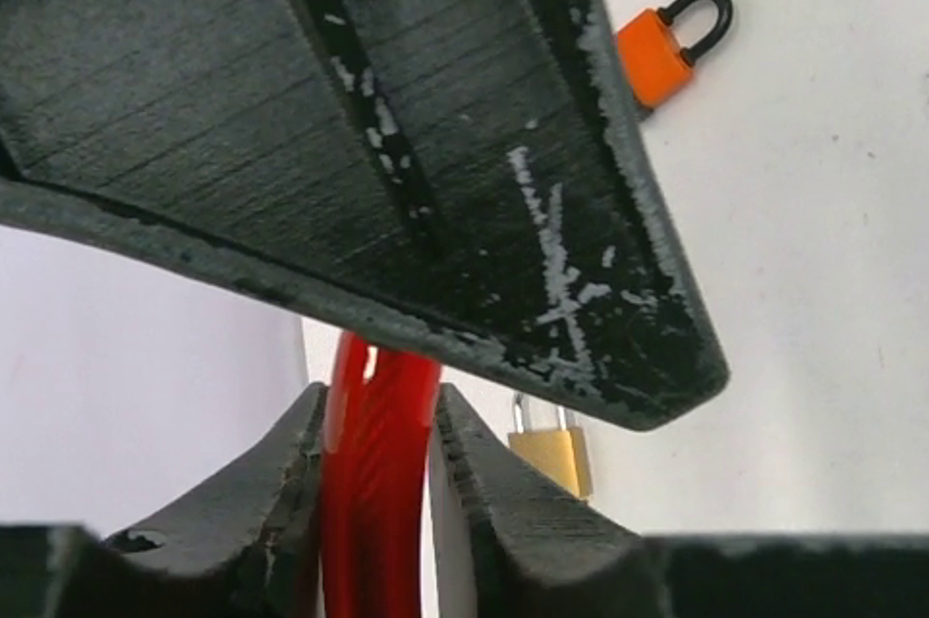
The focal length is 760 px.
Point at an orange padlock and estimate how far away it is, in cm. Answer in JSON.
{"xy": [659, 64], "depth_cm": 37.0}
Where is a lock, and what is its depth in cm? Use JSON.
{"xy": [555, 450], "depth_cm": 43.3}
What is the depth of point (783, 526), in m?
0.353
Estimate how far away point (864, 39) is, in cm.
31.7
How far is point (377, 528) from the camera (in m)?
0.099
